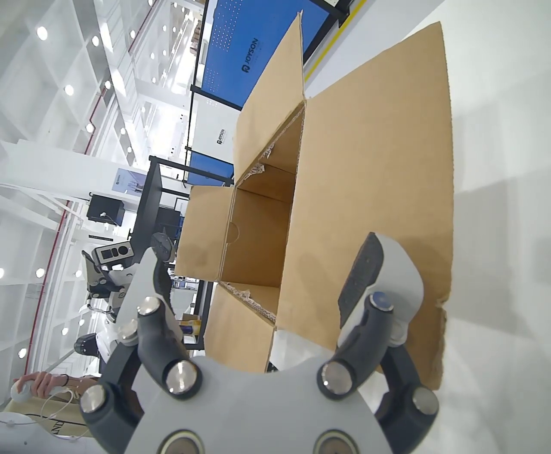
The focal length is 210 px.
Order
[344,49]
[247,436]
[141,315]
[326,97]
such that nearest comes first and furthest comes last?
[247,436], [141,315], [326,97], [344,49]

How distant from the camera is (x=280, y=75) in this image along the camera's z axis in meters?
0.272

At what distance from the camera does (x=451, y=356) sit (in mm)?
190

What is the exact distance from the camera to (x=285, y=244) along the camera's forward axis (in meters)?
0.525

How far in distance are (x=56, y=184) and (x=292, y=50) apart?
13.971ft

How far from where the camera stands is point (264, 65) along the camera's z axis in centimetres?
232.4

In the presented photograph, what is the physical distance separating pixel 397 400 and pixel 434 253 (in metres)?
0.066

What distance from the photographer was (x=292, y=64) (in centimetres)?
24.1

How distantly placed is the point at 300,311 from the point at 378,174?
130 mm

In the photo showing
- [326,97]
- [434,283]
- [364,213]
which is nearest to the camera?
[434,283]

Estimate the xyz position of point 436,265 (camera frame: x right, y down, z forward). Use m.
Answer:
(0.078, 0.019, 0.098)

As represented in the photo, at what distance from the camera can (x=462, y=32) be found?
0.227 meters

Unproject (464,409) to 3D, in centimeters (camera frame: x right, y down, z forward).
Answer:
(16.8, 16.2, 16.8)

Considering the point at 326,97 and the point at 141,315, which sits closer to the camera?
the point at 141,315

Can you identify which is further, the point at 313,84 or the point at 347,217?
the point at 313,84

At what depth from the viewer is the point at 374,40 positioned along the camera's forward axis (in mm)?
1381

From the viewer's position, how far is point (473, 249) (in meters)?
0.192

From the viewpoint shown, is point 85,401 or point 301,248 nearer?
point 85,401

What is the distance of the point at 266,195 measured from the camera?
514 millimetres

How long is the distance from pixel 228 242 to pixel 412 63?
42.6 centimetres

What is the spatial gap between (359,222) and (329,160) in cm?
6.0

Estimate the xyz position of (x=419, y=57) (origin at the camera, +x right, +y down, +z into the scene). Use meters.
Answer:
(0.089, -0.105, 0.120)

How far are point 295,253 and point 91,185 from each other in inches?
160.19
